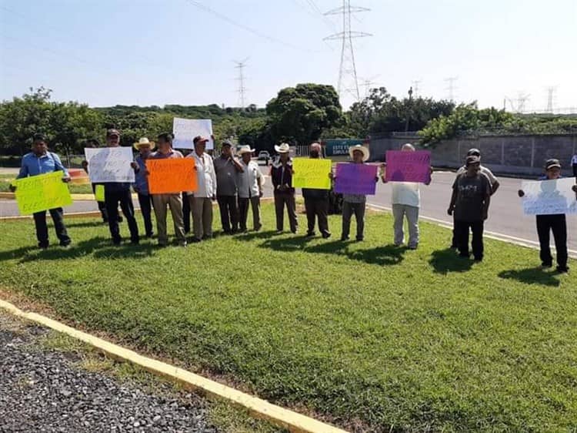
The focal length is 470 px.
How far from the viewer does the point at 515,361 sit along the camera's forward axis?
395cm

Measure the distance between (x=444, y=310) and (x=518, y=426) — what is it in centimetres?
196

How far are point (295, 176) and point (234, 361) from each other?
506 centimetres

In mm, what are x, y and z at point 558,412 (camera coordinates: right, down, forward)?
(1847, 1338, 3236)

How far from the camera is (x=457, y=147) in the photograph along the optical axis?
133 ft

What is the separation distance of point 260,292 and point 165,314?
1173mm

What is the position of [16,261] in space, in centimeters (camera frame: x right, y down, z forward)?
(-413, 68, 719)

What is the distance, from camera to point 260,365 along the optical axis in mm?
3984

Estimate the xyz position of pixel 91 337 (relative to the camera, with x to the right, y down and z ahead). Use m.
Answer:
(-1.96, 1.21, 4.73)

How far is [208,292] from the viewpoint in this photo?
5.68 m

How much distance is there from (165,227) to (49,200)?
1.83 metres

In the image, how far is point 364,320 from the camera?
4801mm

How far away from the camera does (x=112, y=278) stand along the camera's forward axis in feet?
20.4

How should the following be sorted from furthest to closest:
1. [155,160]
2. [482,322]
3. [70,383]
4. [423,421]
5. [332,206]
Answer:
[332,206] > [155,160] > [482,322] > [70,383] > [423,421]

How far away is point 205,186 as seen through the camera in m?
8.14

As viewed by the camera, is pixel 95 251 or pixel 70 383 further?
pixel 95 251

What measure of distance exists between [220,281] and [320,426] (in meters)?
3.10

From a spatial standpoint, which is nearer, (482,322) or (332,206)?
(482,322)

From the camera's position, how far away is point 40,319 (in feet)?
17.2

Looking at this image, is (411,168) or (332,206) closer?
(411,168)

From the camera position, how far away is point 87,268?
6660 mm

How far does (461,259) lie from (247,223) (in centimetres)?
506

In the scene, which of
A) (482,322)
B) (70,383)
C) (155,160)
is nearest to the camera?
(70,383)
